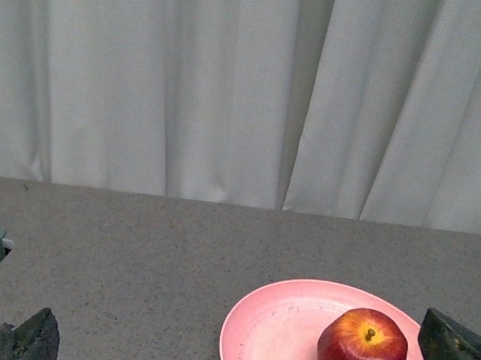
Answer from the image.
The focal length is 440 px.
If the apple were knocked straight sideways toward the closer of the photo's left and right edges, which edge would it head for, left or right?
right
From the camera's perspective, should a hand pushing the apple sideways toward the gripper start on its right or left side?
right
